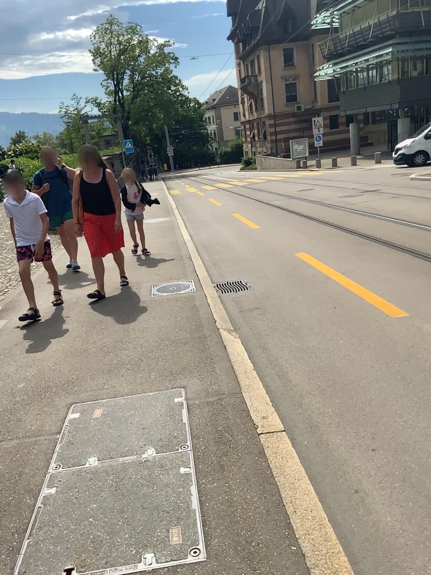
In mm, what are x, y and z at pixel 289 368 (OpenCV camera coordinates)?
(539, 625, 3424)

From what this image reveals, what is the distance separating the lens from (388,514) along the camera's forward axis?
2006mm

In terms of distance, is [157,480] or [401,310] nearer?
[157,480]

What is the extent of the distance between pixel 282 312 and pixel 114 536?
2.90 metres

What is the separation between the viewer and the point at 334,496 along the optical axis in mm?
2137

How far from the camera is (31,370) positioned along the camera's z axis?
356cm

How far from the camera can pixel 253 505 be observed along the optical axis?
2.02 m

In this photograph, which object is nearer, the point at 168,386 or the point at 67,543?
the point at 67,543

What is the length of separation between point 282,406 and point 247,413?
294mm

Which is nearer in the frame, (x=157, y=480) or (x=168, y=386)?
(x=157, y=480)

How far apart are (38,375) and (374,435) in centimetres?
233

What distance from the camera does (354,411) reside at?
2775 millimetres

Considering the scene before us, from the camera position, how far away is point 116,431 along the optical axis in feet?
8.81

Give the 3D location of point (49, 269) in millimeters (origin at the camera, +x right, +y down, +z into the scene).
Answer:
(-1589, -112, 4590)

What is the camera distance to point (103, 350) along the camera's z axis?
3.83m

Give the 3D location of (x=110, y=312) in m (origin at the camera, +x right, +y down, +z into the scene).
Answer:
(-1.04, 0.31, 4.76)

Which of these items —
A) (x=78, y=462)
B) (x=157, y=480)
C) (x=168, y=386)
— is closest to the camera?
(x=157, y=480)

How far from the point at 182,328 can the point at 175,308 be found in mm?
588

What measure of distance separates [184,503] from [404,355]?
6.59ft

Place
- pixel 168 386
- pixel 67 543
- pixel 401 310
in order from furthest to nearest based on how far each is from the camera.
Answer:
pixel 401 310 → pixel 168 386 → pixel 67 543

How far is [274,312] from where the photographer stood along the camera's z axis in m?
4.52

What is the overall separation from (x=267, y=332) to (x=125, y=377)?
132cm

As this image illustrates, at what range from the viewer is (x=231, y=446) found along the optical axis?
8.02 ft
